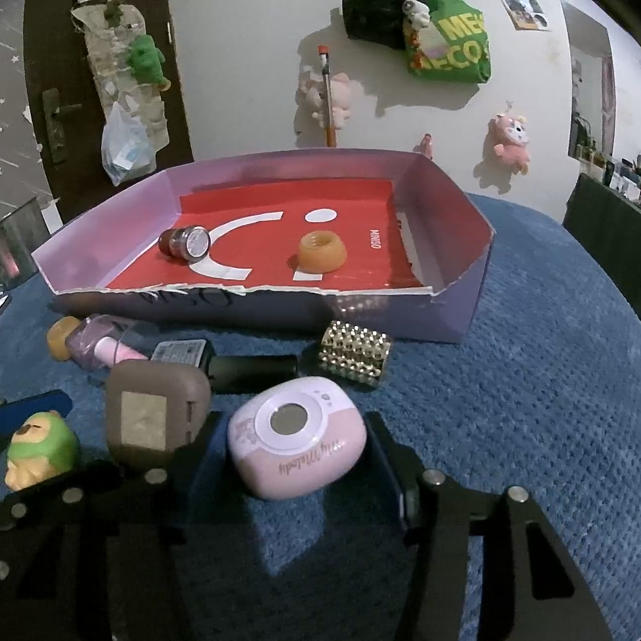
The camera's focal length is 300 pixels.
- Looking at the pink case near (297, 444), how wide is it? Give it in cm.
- 5.0 centimetres.
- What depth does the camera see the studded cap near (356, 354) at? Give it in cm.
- 13.0 centimetres.
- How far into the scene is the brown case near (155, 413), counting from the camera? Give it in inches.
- 4.1 inches.
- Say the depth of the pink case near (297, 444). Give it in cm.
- 9.8 centimetres.
